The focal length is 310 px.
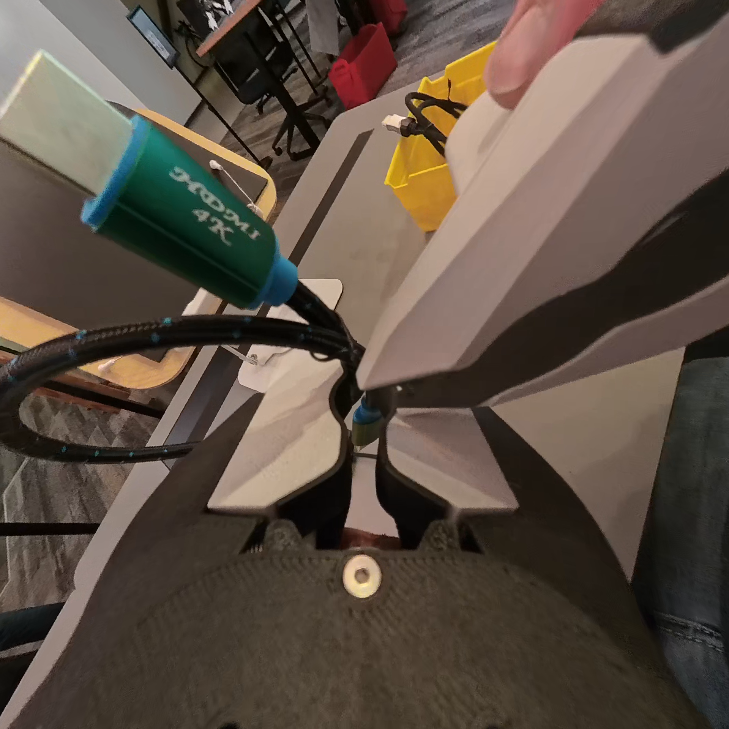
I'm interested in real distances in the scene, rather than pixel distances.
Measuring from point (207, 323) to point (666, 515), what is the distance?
1.177 feet

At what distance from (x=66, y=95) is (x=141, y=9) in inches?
140.54

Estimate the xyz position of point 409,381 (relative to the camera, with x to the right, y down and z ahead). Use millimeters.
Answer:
(10, 4, 70)

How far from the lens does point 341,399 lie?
9.9cm

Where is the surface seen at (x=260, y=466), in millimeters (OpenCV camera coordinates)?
(-24, 24, 71)

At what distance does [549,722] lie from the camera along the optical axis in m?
0.04

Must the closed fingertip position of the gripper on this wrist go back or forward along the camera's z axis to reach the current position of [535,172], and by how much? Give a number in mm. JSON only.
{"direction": "back", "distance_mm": 104}

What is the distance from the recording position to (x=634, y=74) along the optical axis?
0.102 feet

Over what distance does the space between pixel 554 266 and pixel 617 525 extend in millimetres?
286

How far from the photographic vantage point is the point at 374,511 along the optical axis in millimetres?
336

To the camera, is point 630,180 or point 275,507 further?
point 275,507

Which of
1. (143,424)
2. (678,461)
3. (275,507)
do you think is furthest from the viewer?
(143,424)

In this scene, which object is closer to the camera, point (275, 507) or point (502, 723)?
point (502, 723)

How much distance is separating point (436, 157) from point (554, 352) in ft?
1.78

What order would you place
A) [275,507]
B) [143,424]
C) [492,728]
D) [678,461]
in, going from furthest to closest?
[143,424] → [678,461] → [275,507] → [492,728]

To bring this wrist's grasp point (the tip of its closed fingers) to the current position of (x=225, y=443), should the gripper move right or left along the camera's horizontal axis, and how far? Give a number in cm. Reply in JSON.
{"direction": "left", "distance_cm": 3.5}

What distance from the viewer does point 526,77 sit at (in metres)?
0.06

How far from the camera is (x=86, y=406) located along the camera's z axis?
2.24 meters

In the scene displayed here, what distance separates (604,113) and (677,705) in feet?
0.24

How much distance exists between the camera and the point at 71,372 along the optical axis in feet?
7.09

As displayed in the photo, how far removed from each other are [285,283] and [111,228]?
2.8 cm

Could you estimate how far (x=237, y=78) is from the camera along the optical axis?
246.7 cm

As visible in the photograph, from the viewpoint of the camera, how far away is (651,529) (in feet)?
0.83

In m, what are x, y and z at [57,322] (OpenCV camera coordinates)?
(-0.351, -0.048, 0.350)

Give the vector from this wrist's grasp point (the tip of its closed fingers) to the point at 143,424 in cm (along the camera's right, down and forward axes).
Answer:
(-154.0, 42.8, 199.0)

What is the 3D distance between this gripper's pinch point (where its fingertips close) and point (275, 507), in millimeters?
91
